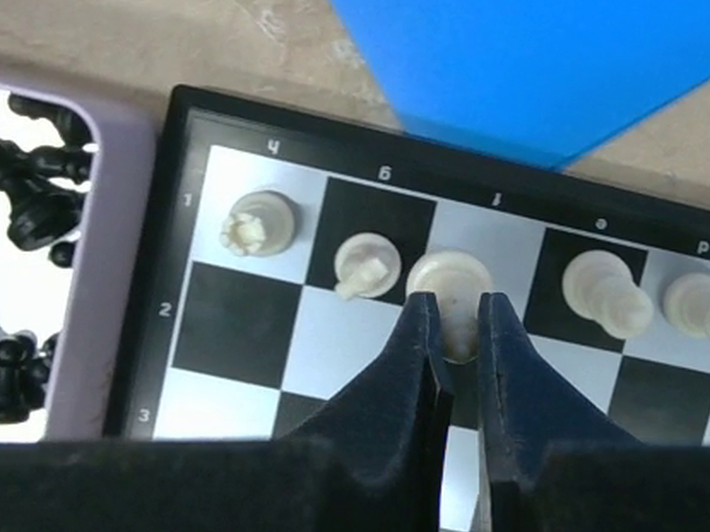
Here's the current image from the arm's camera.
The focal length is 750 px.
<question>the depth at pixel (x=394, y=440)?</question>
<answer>about 3.1 inches</answer>
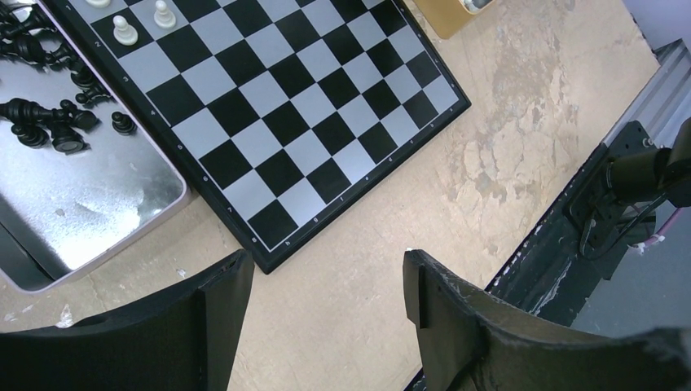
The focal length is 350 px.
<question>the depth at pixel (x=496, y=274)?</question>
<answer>about 15.6 inches</answer>
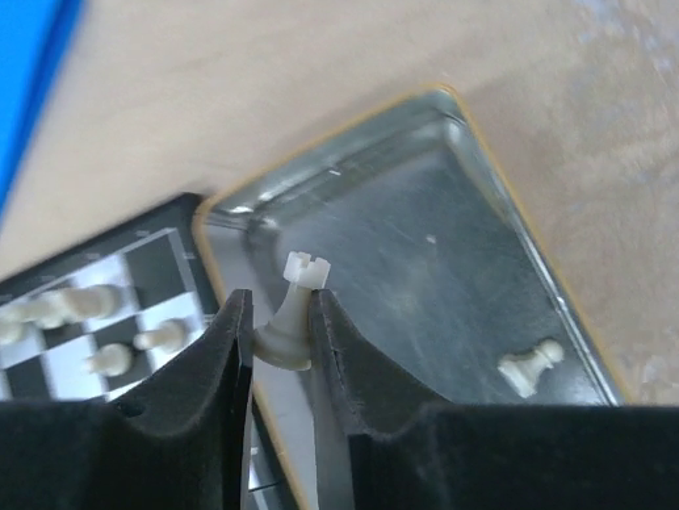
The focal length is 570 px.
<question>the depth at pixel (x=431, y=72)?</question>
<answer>about 10.2 inches</answer>
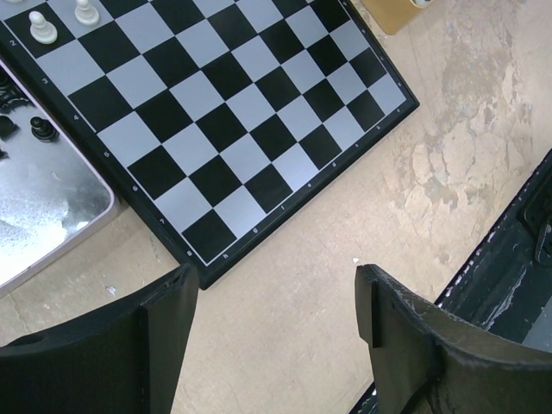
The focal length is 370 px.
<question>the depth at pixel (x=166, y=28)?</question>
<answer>about 11.9 inches</answer>
